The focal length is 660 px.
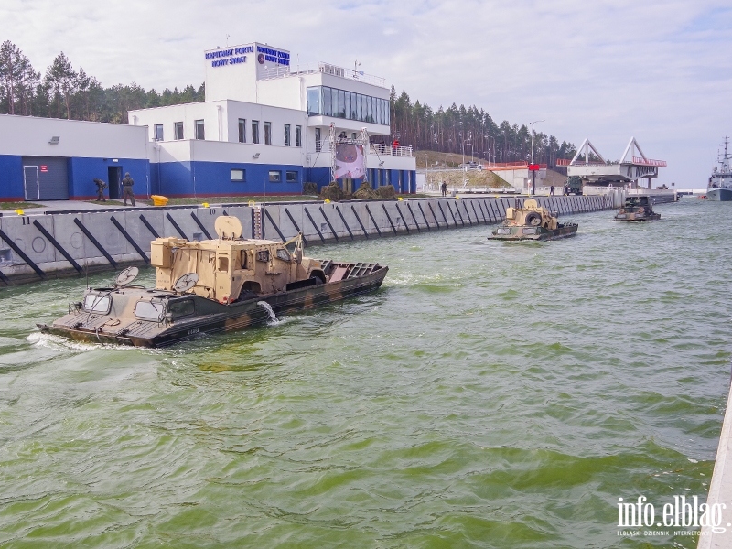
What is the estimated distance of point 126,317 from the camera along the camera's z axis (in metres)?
15.1

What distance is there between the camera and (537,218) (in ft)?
132

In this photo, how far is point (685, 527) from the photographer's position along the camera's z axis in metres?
7.35

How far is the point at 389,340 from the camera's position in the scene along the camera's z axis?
1568cm

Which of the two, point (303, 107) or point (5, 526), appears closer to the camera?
point (5, 526)

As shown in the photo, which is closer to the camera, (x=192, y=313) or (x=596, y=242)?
(x=192, y=313)

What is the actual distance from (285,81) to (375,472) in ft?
174

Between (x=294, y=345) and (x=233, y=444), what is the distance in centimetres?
576

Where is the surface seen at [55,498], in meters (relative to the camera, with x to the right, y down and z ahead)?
(-3.81, 2.74, 7.98)

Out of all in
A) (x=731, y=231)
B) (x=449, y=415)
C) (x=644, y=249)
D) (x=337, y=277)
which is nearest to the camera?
(x=449, y=415)

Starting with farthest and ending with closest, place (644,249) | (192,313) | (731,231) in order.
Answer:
(731,231) > (644,249) > (192,313)

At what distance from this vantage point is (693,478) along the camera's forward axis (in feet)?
28.0

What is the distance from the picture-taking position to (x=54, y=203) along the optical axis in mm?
36594

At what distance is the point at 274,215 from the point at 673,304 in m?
21.3

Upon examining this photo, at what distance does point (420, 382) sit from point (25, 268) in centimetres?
1777

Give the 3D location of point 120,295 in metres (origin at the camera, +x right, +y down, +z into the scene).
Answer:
(-5.80, 0.49, 15.41)

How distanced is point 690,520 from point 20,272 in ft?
75.6

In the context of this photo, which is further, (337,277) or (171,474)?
(337,277)

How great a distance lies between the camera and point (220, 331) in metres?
16.0

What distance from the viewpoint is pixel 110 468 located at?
8811mm

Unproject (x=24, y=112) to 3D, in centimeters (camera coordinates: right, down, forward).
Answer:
(-3985, -1894, 7582)

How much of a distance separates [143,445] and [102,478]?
109 centimetres

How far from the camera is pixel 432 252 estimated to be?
114 feet
